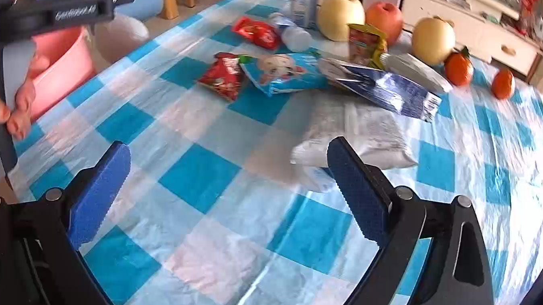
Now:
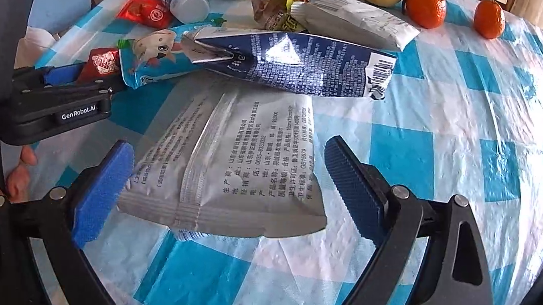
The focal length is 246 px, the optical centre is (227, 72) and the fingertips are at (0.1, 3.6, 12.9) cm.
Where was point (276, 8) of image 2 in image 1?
[364, 54]
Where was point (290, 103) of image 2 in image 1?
[386, 114]
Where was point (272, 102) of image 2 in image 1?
[378, 112]
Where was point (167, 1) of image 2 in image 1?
[279, 29]
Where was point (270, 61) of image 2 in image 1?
[381, 86]
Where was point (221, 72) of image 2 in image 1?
[353, 89]
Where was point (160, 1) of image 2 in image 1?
[271, 27]
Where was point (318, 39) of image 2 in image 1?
[403, 79]
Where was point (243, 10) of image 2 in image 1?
[332, 49]
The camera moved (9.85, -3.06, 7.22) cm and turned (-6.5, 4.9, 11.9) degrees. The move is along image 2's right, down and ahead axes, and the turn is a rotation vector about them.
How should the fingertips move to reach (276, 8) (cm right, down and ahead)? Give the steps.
Match in image 1: (364, 54)
Lens distortion: too large to triangulate
Depth by eye ≈ 21.0 cm
Right of the camera ≈ 4.3 cm
Down from the camera ≈ -5.7 cm
From the fingertips = (right, down, depth) - fingertips = (4.3, -5.7, 21.0) - (0.1, 3.6, 12.9) = (4.2, -9.3, 8.1) cm
Would the fingertips close on that exact spot? no
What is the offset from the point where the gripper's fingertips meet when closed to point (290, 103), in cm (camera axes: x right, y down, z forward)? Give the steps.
Match in image 1: (386, 114)
Lens distortion: too large to triangulate
Depth by eye ≈ 13.4 cm
Right of the camera = (x - centre x) · depth / focal length = (290 - 227) · 13.4 / 246 = 3.4 cm
Down from the camera = (y - centre y) · depth / focal length = (103 - 72) · 13.4 / 246 = 1.7 cm
From the fingertips = (right, down, depth) - fingertips = (3.4, 1.7, 13.4) - (0.1, 3.6, 12.9) = (3.3, -1.9, 0.5) cm
Would the fingertips close on that exact spot? maybe
